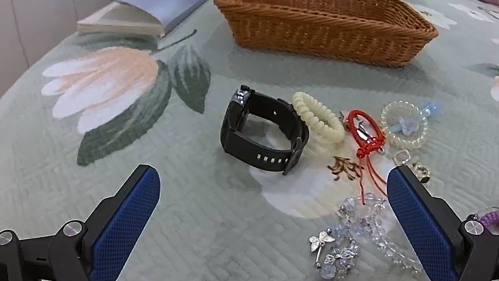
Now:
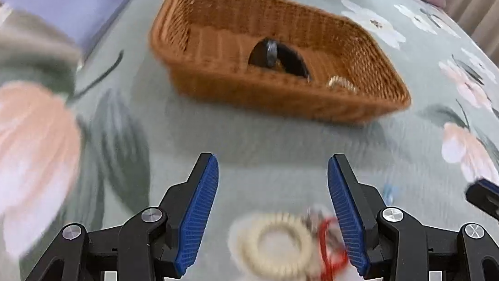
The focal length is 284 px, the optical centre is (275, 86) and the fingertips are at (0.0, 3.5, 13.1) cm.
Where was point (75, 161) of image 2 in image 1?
[152, 79]
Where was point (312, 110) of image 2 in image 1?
[351, 49]
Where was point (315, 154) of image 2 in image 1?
[354, 81]
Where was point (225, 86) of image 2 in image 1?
[274, 27]
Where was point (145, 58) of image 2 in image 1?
[215, 31]
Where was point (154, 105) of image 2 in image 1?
[219, 53]
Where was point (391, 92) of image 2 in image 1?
[419, 29]
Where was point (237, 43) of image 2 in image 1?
[287, 8]
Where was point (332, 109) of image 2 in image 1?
[368, 46]
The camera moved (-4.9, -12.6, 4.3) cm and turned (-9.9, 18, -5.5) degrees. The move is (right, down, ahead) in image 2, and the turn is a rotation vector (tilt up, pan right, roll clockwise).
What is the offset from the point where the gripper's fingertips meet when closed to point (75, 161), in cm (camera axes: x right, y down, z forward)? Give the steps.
Same point in image 1: (152, 79)
Lens distortion: too large to triangulate
Depth by eye ~ 17.7 cm
Right of the camera ~ -15.7 cm
Down from the camera ~ 5.9 cm
From the fingertips = (right, down, depth) - fingertips = (-15.7, 5.9, 17.7) - (0.0, 3.5, 13.1) = (-15.7, 2.4, 4.6) cm
Between the fingers? no
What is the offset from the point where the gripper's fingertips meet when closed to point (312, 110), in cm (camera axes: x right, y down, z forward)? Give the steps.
Same point in image 1: (351, 49)
Lens distortion: small
Corrected for the turn = (351, 49) rotated by (9.9, -18, 5.5) degrees = (267, 3)
Parallax in y = 3 - 110 = -107 px
Pixels from centre = 3 - 86 = -83 px
Depth = (focal length * move down - pixels from centre * move ahead) / parallax = (284 * (-12.6) - (-83) * 4.3) / (-107) = (-3578.4 - (-356.9)) / (-107) = -3221.5 / (-107) = 30.1 cm
Right of the camera = (x - centre x) * depth / focal length = (312 - 275) * 30.1 / 284 = 3.9 cm
Down from the camera = (y - centre y) * depth / focal length = (110 - 86) * 30.1 / 284 = 2.5 cm
From the fingertips = (right, down, depth) - fingertips = (3.9, 2.5, 30.1) - (0.0, 3.5, 13.1) = (3.9, -1.0, 17.0) cm
Between the fingers? no
